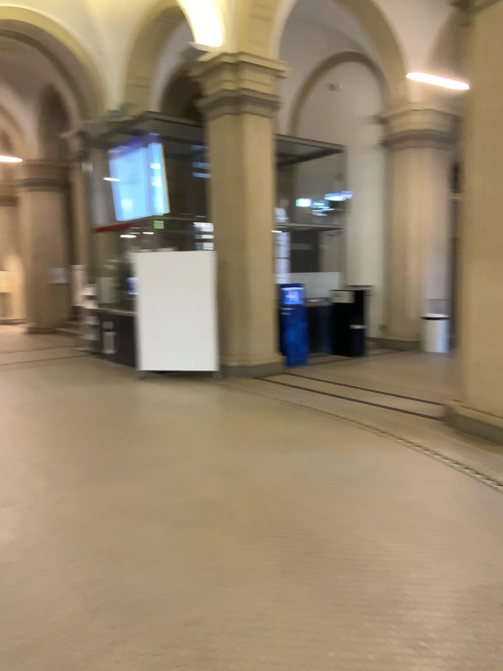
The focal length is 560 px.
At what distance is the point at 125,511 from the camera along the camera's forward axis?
148 inches

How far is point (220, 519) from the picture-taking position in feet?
11.8

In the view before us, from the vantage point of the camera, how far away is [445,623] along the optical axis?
251 centimetres

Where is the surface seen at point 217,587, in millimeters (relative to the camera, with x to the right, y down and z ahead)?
(-166, 1306, 2832)

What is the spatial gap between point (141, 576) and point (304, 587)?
0.85 m

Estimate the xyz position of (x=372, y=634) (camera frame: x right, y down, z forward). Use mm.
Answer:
(531, 1337, 2451)

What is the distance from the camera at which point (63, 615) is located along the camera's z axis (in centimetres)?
262

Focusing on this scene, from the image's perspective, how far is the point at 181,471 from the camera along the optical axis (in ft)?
14.5

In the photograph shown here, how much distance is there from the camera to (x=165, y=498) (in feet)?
13.0

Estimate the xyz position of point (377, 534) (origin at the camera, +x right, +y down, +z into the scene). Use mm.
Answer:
(758, 1234, 3354)

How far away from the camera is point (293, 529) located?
3.45 m

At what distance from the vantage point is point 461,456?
4.66 m

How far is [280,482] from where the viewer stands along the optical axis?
4195mm

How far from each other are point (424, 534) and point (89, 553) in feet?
6.45
